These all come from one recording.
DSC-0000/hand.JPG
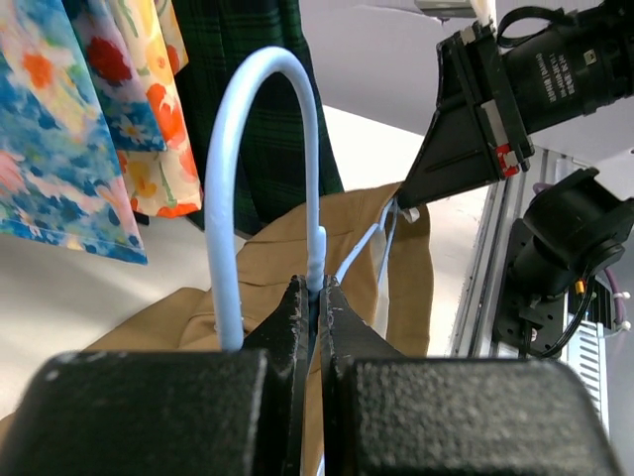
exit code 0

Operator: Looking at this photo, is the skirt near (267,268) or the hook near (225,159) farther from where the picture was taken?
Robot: the skirt
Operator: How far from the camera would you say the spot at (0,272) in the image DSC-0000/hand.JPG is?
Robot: 43.1 centimetres
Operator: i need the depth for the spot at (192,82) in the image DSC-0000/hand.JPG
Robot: 33.7 centimetres
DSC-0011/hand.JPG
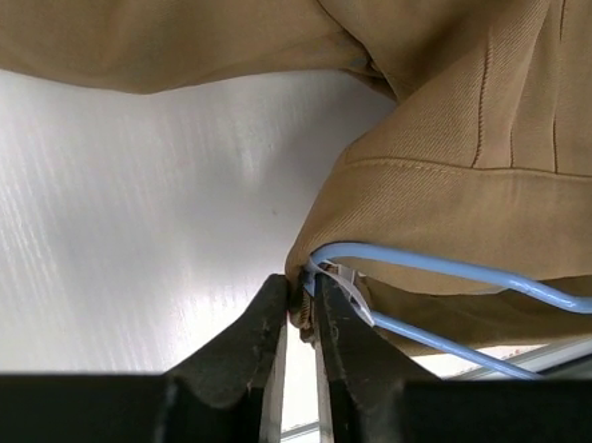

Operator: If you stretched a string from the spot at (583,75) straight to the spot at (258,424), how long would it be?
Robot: 19.2 centimetres
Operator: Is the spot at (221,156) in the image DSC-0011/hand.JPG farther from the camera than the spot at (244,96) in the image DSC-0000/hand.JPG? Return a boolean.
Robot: true
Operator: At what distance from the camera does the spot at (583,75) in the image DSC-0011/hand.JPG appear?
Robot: 19.8 centimetres
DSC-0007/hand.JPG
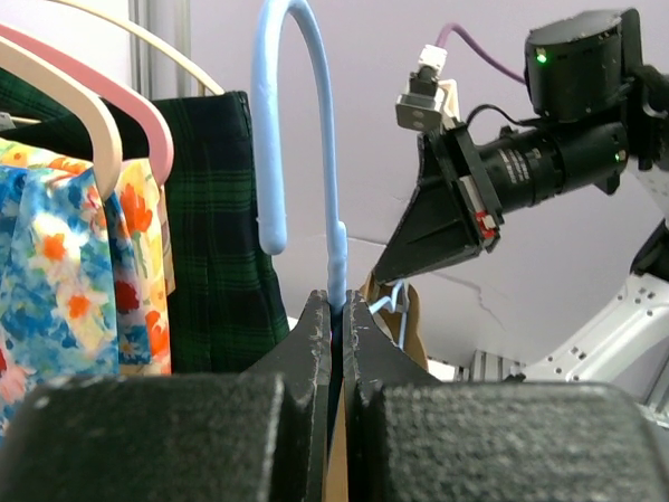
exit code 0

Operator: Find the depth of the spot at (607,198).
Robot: 67.8 centimetres
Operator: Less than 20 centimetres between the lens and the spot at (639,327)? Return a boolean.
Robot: false
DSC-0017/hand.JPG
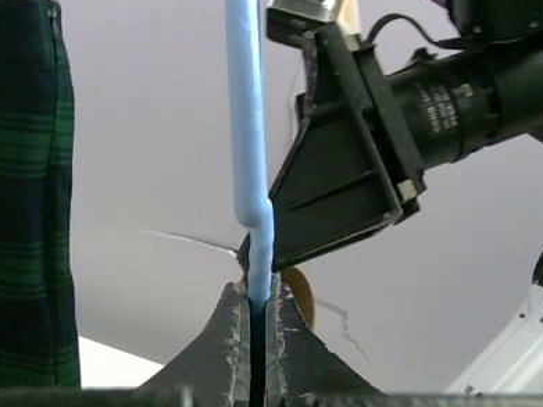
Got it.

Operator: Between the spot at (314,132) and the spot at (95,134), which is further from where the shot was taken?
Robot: the spot at (95,134)
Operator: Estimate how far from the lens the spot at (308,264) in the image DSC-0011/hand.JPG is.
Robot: 14.0 centimetres
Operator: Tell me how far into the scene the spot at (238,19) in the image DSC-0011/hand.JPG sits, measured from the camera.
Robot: 17.7 centimetres
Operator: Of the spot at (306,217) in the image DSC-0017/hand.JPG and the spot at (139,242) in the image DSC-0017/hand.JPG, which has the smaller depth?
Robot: the spot at (306,217) in the image DSC-0017/hand.JPG
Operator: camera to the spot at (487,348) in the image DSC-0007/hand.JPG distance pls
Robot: 81.9 centimetres
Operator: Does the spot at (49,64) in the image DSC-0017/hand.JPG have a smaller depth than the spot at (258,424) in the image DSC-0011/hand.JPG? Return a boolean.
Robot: false
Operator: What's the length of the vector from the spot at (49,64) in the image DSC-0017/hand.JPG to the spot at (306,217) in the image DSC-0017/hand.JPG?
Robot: 19.0 centimetres
